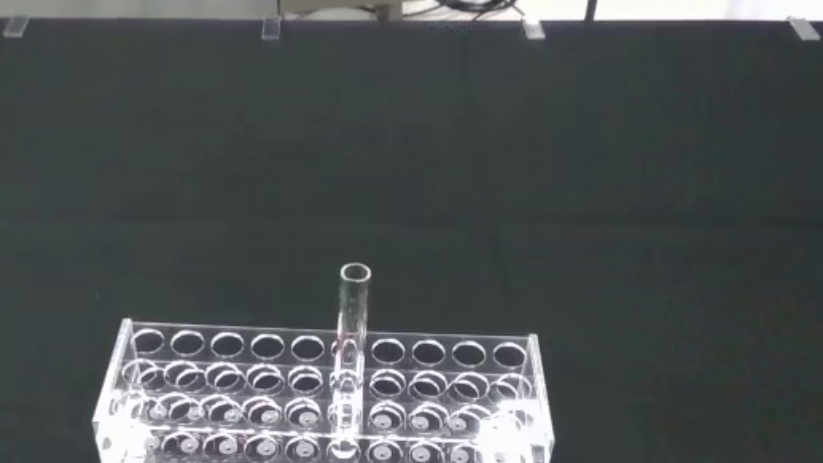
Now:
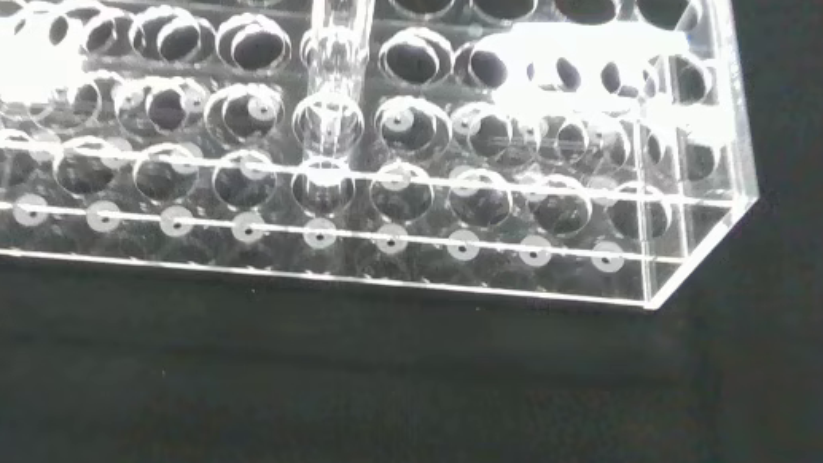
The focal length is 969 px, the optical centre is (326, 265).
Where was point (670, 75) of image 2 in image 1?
[514, 386]
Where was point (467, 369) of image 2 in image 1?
out of view
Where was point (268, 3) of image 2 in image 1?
[312, 360]
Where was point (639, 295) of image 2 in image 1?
out of view
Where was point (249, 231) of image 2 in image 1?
out of view
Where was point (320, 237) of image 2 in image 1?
out of view
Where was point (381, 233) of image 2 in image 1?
out of view
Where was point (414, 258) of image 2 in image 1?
out of view
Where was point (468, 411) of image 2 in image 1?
out of view
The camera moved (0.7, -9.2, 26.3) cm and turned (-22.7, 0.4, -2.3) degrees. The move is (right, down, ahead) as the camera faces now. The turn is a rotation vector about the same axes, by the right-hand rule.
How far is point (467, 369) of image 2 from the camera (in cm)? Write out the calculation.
Same point in image 1: out of view, so can't triangulate
Depth ≈ 30.8 cm
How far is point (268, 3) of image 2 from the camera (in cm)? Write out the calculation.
Same point in image 1: (312, 360)
Lens distortion: small
Corrected for the turn = (312, 360) rotated by (22.7, -0.4, 2.3) degrees = (308, -34)
Shift in x = 308 - 268 = 40 px
Pixels from centre = 308 - 326 = -18 px
Depth = (focal length · move right - pixels from centre · move ahead) / shift = (969 · 0.7 - (-18) · 26.3) / 40 = (678.3 - (-473.4)) / 40 = 1151.7 / 40 = 28.8 cm
